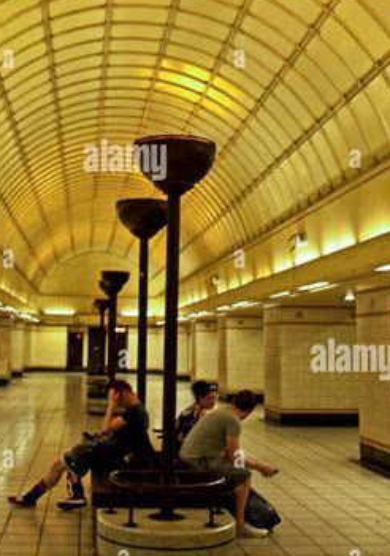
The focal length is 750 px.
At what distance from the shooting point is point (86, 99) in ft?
66.8

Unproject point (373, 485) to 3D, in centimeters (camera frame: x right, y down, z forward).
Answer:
(285, 331, 1293)

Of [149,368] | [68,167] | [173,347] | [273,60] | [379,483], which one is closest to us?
[173,347]

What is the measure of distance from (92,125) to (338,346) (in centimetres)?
995

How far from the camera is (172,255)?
26.6 ft

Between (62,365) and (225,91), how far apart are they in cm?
3630

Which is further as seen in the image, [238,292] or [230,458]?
[238,292]

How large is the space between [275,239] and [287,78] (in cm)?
577

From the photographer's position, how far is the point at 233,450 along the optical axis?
8703 millimetres

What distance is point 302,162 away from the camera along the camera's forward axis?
57.4 ft

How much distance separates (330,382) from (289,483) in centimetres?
897

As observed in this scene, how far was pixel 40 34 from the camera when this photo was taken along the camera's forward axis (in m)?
14.8

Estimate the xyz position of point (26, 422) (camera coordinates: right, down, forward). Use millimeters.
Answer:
(-4477, 3792, 20099)

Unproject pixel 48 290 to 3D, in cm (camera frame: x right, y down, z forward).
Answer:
(-1009, 86, 5147)

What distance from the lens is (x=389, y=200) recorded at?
498 inches

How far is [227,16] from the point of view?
14673 mm

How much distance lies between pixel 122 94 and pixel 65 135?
3.80 m

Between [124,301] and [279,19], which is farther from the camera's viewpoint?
[124,301]

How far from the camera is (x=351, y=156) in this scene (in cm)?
1443

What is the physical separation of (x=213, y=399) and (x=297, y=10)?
7409 millimetres

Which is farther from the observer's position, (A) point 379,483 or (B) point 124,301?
(B) point 124,301

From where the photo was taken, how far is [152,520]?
305 inches

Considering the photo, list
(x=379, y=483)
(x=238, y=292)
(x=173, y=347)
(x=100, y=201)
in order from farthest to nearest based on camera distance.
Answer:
(x=100, y=201), (x=238, y=292), (x=379, y=483), (x=173, y=347)
